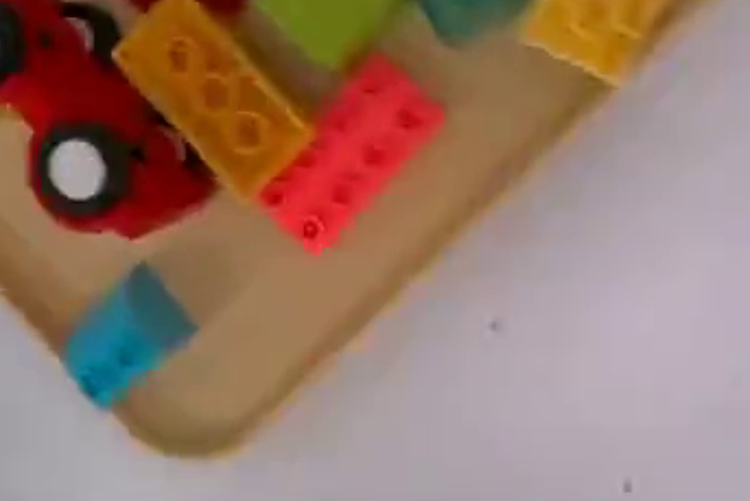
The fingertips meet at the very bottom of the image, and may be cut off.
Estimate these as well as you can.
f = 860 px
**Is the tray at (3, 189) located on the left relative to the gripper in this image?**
yes

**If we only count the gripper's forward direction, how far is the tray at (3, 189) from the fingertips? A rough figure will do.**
Roughly 8 in.

